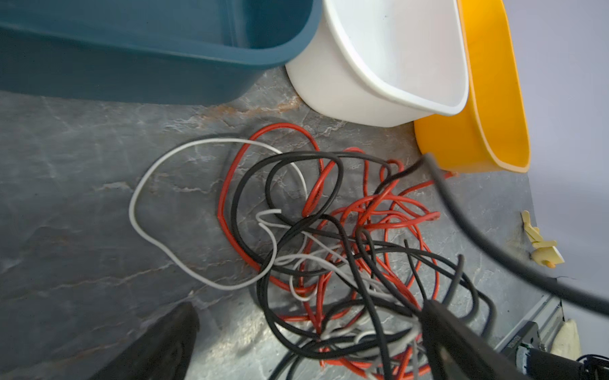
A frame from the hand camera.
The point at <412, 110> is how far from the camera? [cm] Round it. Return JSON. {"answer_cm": 16}
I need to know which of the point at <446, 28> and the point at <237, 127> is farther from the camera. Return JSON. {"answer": "point at <446, 28>"}
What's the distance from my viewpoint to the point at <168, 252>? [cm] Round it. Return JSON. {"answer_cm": 12}
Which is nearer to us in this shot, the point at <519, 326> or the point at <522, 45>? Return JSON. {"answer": "point at <519, 326>"}
